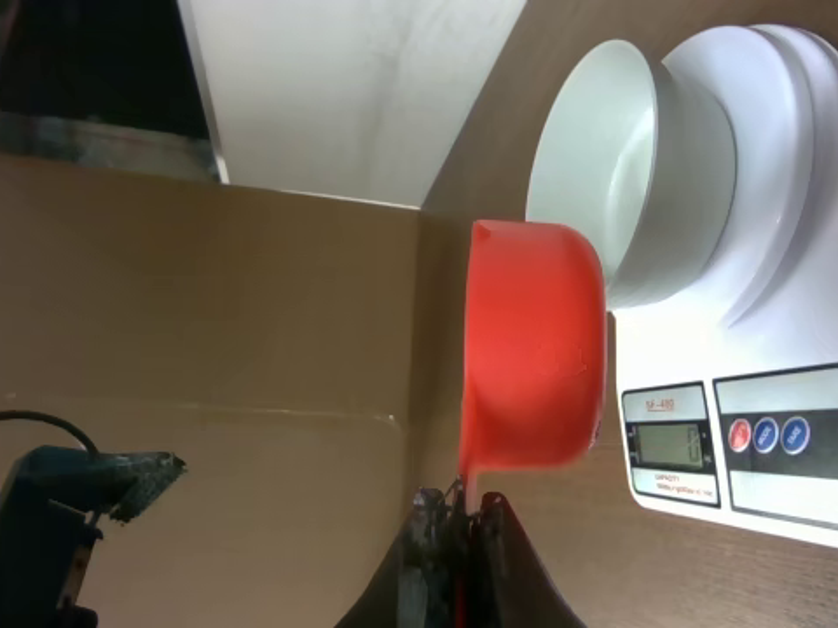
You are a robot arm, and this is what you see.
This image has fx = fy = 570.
If I push the display @ (669,443) from its left side, will it move away from the centre or toward the centre of the photo?
=> Away from the centre.
If a wiper moved rightward across the whole photo, which would it pass later, the display @ (669,443) or the scoop @ (533,393)?
=> The display.
